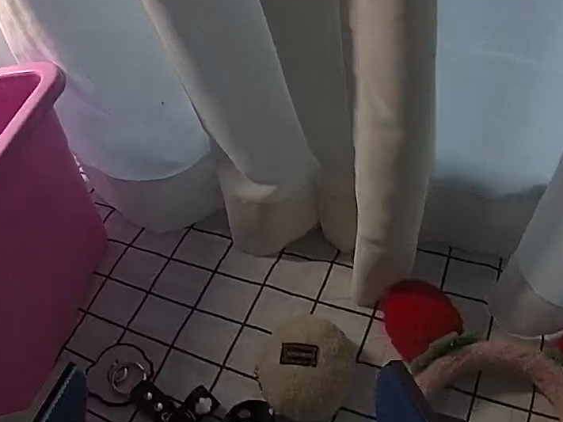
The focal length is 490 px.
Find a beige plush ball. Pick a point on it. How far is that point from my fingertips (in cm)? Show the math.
Where the fingertips would meet: at (235, 389), depth ≈ 12.9 cm
Beige plush ball: at (306, 360), depth ≈ 31.5 cm
Ahead = object depth − fingertip depth = 31.5 − 12.9 = 18.6 cm
Right of the fingertips ≈ 4.8 cm
Down from the fingertips ≈ 3.3 cm
Distance = √(ahead² + right² + down²) = √(18.6² + 4.8² + 3.3²) = 19.5 cm
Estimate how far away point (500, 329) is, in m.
0.334
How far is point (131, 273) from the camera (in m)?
0.442
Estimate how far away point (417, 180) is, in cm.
26.0
